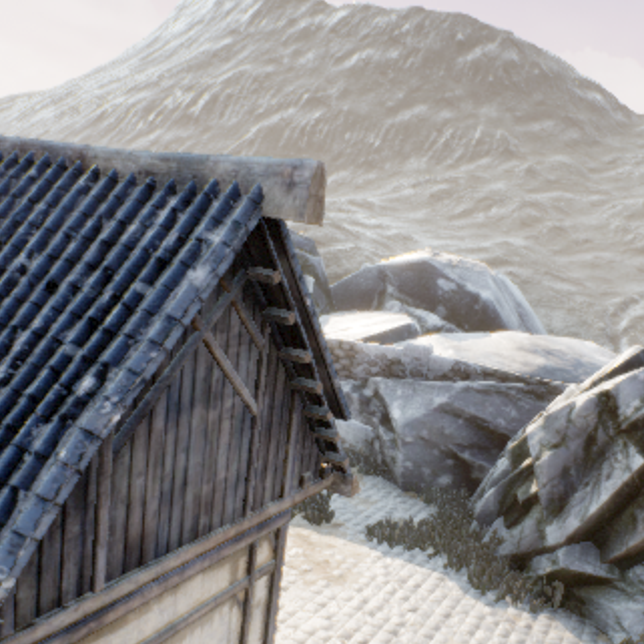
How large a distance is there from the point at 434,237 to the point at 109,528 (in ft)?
187

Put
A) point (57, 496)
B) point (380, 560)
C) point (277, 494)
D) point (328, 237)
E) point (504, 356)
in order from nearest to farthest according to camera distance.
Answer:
point (57, 496) → point (277, 494) → point (380, 560) → point (504, 356) → point (328, 237)

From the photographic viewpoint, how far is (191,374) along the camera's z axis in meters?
4.94

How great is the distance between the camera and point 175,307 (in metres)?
4.06

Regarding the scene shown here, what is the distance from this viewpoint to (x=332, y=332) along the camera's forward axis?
22195mm

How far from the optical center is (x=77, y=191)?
5183 mm

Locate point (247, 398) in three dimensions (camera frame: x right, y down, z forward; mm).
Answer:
(-602, 665, 5514)

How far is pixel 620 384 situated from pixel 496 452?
441 centimetres

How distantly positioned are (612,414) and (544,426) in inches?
54.9

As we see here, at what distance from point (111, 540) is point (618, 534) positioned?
29.9 feet

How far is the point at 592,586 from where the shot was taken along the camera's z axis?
34.0 feet

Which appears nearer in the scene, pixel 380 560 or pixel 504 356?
pixel 380 560

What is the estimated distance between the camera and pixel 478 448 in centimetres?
1522

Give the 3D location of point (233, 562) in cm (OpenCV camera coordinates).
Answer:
(-77, 218, 575)

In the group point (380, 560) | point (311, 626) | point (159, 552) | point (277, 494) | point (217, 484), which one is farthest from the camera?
point (380, 560)

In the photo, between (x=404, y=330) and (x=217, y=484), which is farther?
(x=404, y=330)

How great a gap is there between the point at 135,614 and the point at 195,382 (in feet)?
5.79

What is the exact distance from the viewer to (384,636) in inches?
363

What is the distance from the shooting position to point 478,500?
45.1 ft

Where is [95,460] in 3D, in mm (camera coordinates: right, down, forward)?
(-1434, 911, 4300)

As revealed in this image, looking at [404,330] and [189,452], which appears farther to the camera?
[404,330]

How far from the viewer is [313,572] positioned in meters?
10.9

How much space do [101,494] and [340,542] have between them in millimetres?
8600
